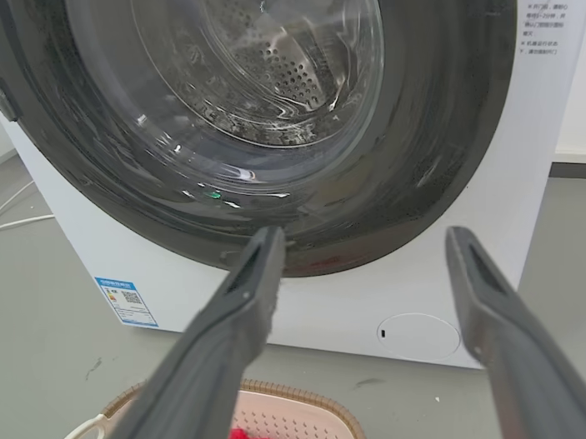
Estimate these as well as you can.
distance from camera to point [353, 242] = 18 in
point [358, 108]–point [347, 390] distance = 17 in
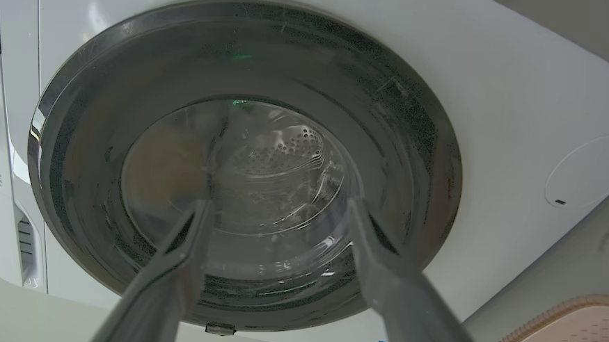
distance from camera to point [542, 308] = 22 in
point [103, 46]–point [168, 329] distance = 12 in
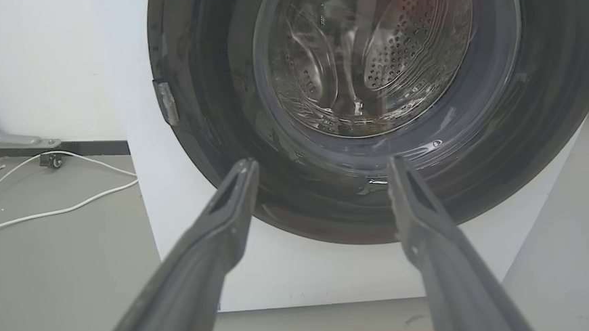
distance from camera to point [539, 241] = 31 in
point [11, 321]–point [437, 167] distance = 32 in
